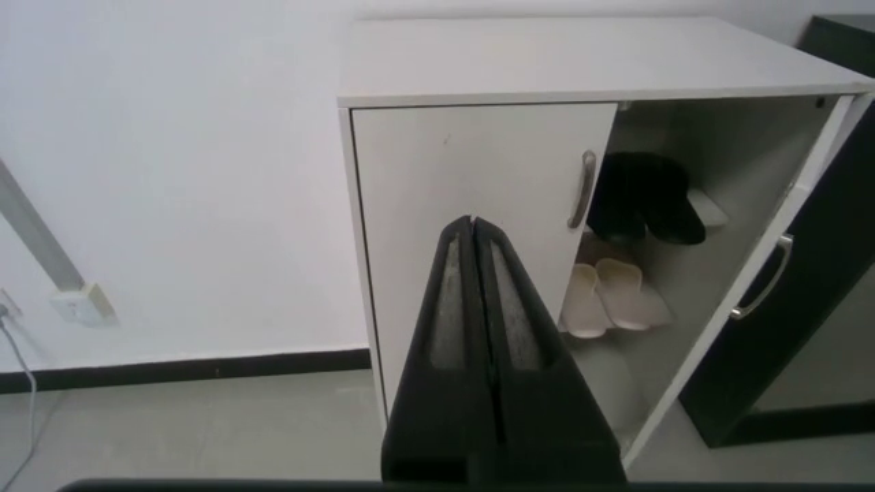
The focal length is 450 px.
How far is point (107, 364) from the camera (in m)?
1.02
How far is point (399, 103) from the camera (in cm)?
40.5
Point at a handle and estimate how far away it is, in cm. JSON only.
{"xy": [588, 179], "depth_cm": 48.1}
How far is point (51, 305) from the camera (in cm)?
90.7
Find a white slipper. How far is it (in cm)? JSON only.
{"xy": [636, 308], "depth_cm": 80.2}
